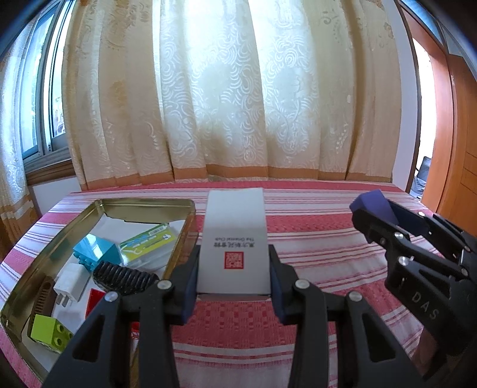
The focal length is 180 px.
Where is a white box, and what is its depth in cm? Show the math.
Position in the image: (235, 238)
Edge pixels: (200, 244), (267, 242)
Size in pixels = √((267 - 200)² + (244 - 242)²) = 67 px
Physical size ≈ 4.0 cm
Distance = focal length × physical size / size in pixels = 180 × 4.0 / 67 = 10.7 cm
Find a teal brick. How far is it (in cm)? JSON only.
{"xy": [95, 249], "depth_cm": 17.5}
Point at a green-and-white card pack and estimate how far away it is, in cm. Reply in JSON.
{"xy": [149, 241], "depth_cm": 19.9}
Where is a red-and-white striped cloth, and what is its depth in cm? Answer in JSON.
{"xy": [313, 227], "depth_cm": 28.7}
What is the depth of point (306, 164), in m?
0.46
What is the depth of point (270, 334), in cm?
13.4
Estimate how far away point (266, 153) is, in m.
0.45
